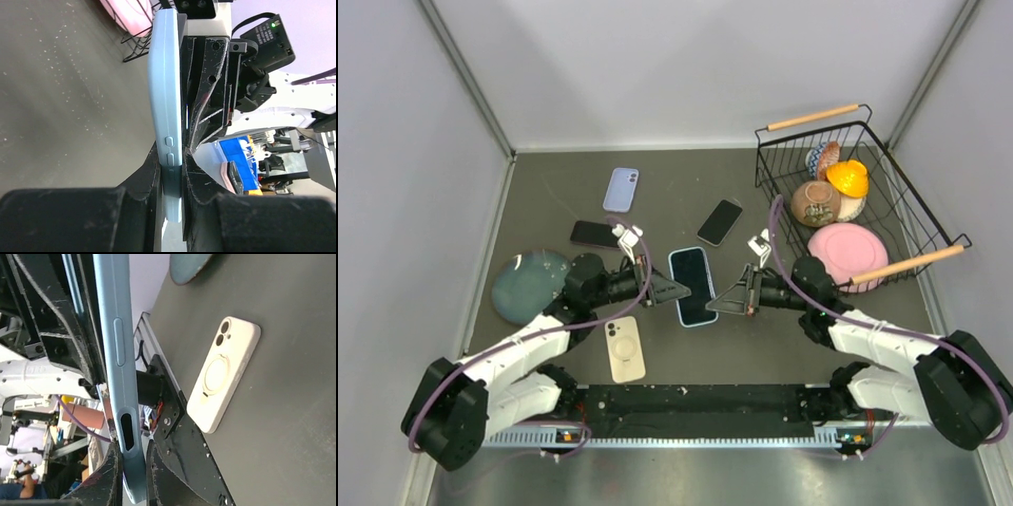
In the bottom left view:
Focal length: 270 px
(1) I need to center on the cream handset seen at (223, 374). Shift left or right? Format: JSON
Solution: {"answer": "right"}
(2) distance camera the cream handset seen at (223, 374)
Use meters. Format: JSON
Solution: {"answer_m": 0.348}
